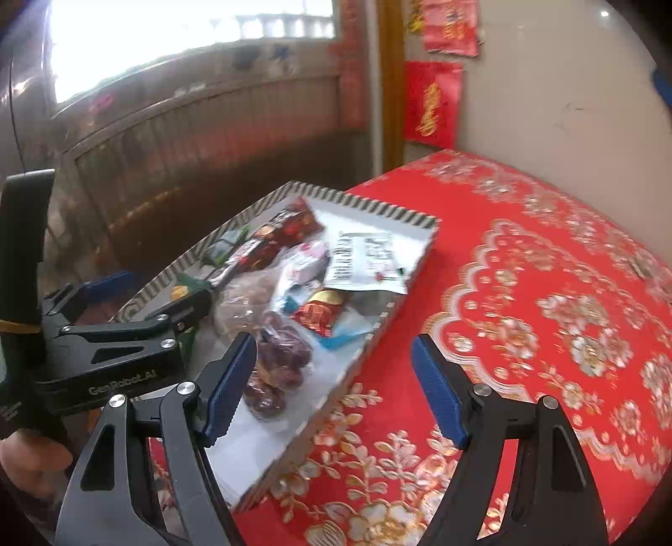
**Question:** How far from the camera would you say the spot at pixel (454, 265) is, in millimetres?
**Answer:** Somewhere near 273 millimetres.

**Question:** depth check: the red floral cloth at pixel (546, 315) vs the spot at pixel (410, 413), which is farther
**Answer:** The red floral cloth at pixel (546, 315).

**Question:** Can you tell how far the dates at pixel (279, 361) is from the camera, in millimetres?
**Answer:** Approximately 150 millimetres.

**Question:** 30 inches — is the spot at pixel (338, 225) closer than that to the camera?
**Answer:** Yep.

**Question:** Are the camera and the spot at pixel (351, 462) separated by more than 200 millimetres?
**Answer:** Nope.

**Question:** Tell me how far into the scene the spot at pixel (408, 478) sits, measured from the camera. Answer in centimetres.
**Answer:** Its depth is about 12.9 centimetres.

